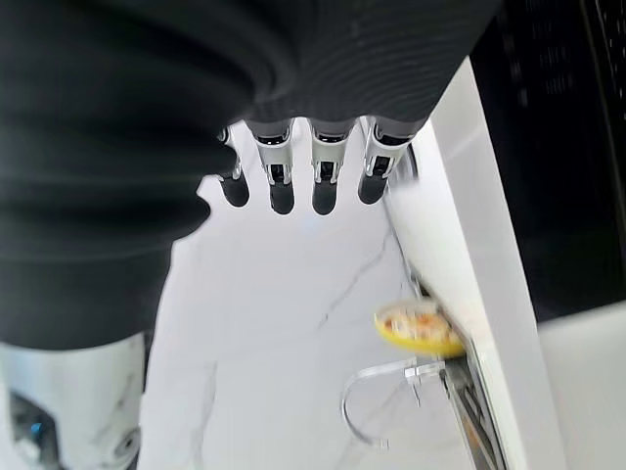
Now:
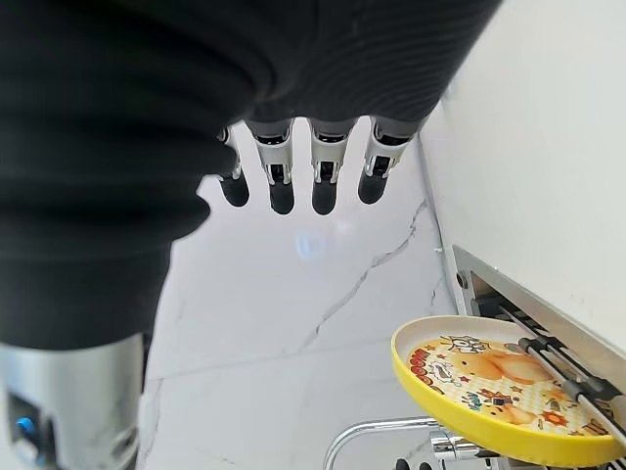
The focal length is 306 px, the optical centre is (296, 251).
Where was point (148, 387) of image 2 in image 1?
[205, 379]
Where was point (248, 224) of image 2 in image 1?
[273, 251]
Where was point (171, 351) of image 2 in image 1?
[221, 349]
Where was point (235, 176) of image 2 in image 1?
on the gripper
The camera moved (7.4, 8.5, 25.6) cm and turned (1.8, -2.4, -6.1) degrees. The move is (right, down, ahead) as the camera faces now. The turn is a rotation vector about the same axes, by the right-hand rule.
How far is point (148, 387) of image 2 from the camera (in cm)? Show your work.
Match in image 1: (205, 379)
Lens distortion: small
Without the rotation = (205, 379) rotated by (-1.8, 2.4, 6.1) degrees = (204, 379)
Parallax in x = 204 - 148 = 56 px
Pixels from centre = 204 - 296 = -92 px
Depth = (focal length * move right - pixels from centre * move ahead) / parallax = (306 * 7.4 - (-92) * 25.6) / 56 = (2264.4 - (-2355.2)) / 56 = 4619.6 / 56 = 82.5 cm
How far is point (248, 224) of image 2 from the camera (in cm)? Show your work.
Match in image 1: (273, 251)
Lens distortion: small
Without the rotation = (273, 251) rotated by (-1.8, 2.4, 6.1) degrees = (285, 259)
Parallax in x = 285 - 248 = 37 px
Pixels from centre = 285 - 296 = -11 px
Depth = (focal length * move right - pixels from centre * move ahead) / parallax = (306 * 7.4 - (-11) * 25.6) / 37 = (2264.4 - (-281.6)) / 37 = 2546 / 37 = 68.8 cm
